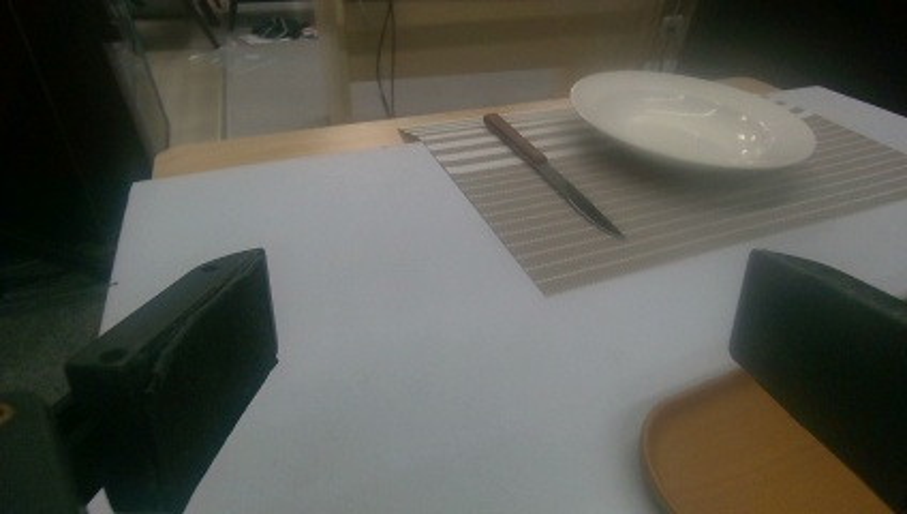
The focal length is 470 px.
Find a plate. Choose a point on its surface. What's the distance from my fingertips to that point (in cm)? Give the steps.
Where the fingertips would meet: at (495, 265), depth ≈ 11.2 cm
Plate: at (687, 121), depth ≈ 47.8 cm
Forward = object depth - fingertip depth = 47.8 - 11.2 = 36.6 cm
Right of the fingertips ≈ 23.2 cm
Down from the fingertips ≈ -14.3 cm
Distance = sqrt(forward^2 + right^2 + down^2) = sqrt(36.6^2 + 23.2^2 + (-14.3)^2) = 45.6 cm
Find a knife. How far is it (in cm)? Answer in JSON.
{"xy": [531, 155], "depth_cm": 40.7}
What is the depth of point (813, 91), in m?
0.605
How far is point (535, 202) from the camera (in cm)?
36.2
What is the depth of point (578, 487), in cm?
19.6
